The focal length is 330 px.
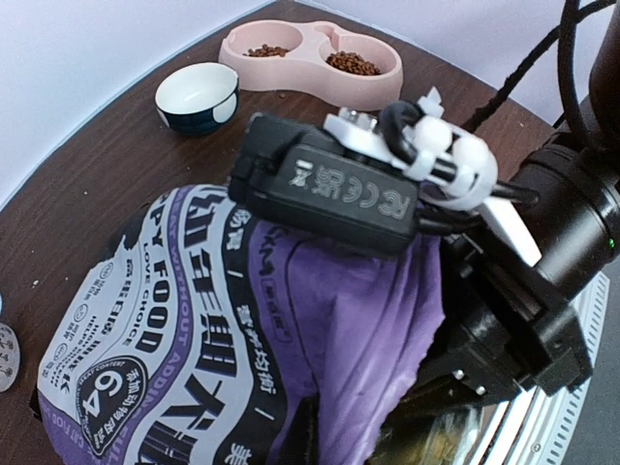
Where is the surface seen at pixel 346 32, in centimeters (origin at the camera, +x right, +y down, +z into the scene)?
(4.7, -35.2, 46.9)

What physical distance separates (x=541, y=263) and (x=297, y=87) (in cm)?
45.0

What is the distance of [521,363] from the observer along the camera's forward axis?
9.0 cm

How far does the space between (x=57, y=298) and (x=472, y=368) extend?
0.42m

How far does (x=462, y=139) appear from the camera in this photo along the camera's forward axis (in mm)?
68

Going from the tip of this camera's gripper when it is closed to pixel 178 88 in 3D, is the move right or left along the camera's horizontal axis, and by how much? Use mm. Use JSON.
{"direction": "left", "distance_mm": 195}

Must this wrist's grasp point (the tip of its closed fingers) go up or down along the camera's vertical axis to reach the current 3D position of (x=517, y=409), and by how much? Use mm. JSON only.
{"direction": "down", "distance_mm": 134}

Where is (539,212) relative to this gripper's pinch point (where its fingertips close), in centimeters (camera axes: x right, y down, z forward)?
(7.7, -6.3, 0.4)

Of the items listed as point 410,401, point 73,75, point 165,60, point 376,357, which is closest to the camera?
point 376,357

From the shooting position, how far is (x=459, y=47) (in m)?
0.56

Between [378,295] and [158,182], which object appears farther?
[158,182]

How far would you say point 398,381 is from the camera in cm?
6.7

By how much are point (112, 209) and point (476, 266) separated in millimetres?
407

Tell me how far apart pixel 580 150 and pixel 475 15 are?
0.60 m

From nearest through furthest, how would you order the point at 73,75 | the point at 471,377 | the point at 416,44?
1. the point at 471,377
2. the point at 73,75
3. the point at 416,44

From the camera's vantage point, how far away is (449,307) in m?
0.10

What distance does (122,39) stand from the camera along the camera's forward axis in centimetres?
40.8

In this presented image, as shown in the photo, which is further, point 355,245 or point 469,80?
point 469,80

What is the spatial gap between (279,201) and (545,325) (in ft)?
0.25

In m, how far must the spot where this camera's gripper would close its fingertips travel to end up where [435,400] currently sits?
0.06

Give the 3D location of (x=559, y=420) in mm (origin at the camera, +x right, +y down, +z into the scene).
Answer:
(287, 213, 274)

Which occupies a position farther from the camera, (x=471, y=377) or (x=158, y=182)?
(x=158, y=182)

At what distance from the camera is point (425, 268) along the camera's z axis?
9.4cm

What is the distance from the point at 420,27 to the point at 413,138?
2.298 ft

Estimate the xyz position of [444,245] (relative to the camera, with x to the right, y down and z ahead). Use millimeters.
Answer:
(46, 1, 113)

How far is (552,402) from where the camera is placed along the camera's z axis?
0.936 ft

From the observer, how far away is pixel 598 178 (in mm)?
86
